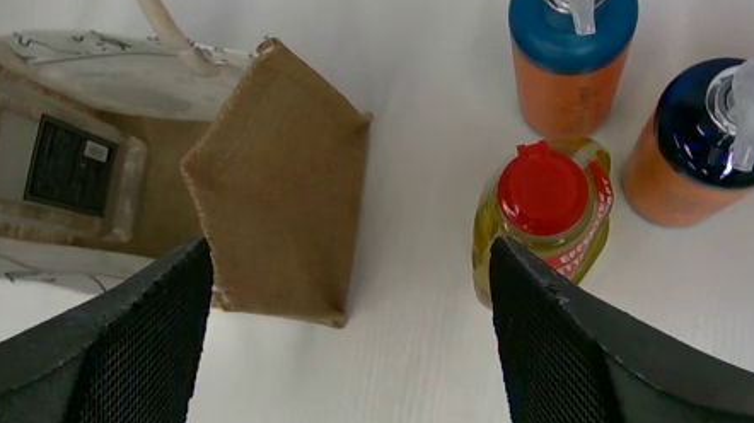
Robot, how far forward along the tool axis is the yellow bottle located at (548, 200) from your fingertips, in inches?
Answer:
Approximately 1.7 inches
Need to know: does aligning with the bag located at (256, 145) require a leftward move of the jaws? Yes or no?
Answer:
Yes
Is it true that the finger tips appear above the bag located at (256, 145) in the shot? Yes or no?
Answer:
No
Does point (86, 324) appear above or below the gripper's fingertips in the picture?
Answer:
Below
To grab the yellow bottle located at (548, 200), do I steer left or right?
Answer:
Right
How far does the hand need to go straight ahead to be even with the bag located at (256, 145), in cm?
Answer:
Approximately 12.9 centimeters
